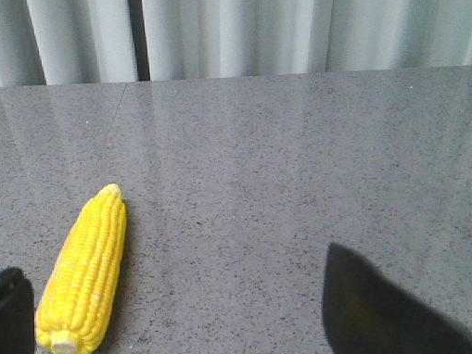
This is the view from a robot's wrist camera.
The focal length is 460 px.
[INFO] the corn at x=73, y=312 horizontal side vs hand: left
[INFO] Camera frame vertical offset sign from the tool axis for the corn: down
[INFO] the corn approach depth from the jaw tips: 6.1 inches
